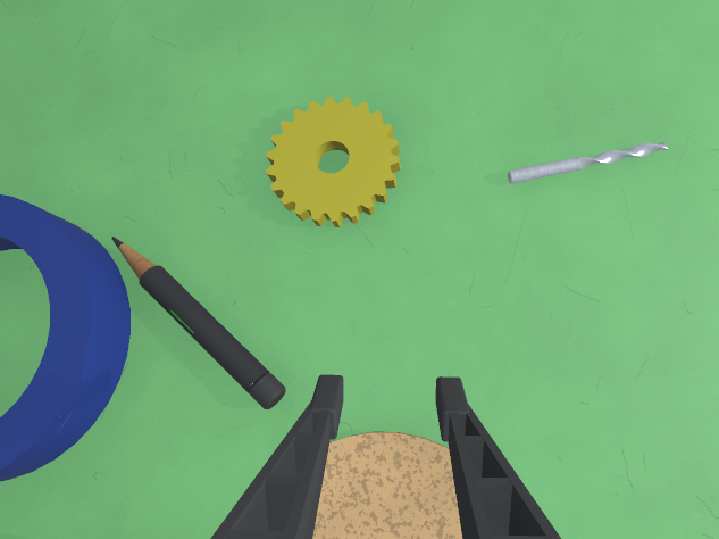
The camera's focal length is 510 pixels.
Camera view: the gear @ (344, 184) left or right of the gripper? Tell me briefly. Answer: Left, judging by the image.
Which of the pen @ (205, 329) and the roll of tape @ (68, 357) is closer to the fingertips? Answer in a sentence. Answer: It's the pen that's closer.
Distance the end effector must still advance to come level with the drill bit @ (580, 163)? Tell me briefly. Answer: 8.9 cm ahead.
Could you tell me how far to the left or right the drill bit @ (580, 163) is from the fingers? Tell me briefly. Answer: About 7.2 cm to the right, I think.
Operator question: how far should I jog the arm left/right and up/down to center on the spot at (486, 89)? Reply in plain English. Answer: 3.9 cm to the right and 7.7 cm up in the gripper's frame.
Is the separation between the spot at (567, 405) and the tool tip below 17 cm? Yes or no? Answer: Yes.
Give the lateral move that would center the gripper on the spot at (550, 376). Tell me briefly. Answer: Roughly 5.7 cm to the right for the spot at (550, 376).
